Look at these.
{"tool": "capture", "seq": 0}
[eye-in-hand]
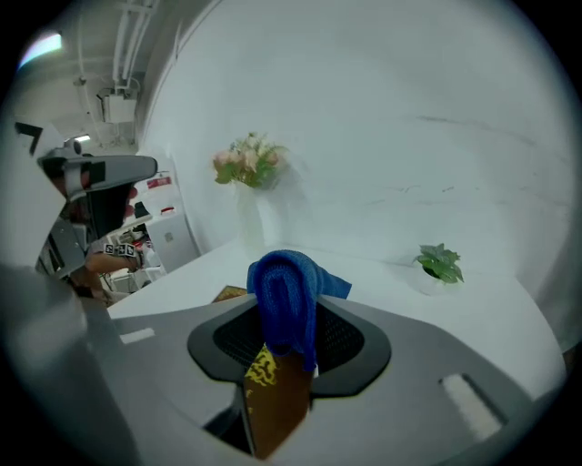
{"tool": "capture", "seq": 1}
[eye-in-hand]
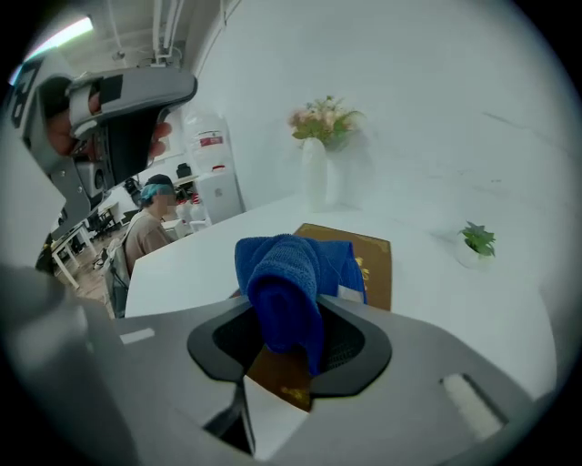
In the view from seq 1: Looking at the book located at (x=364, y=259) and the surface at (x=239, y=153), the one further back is the surface at (x=239, y=153).
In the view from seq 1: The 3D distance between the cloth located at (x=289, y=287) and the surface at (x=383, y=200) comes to 38 cm.
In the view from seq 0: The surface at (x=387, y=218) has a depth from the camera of 26 cm.
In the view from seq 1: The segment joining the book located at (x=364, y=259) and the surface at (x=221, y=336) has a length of 17 cm.
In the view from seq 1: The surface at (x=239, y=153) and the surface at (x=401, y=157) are 93 cm apart.
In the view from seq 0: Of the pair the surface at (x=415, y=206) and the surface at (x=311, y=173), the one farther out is the surface at (x=311, y=173).
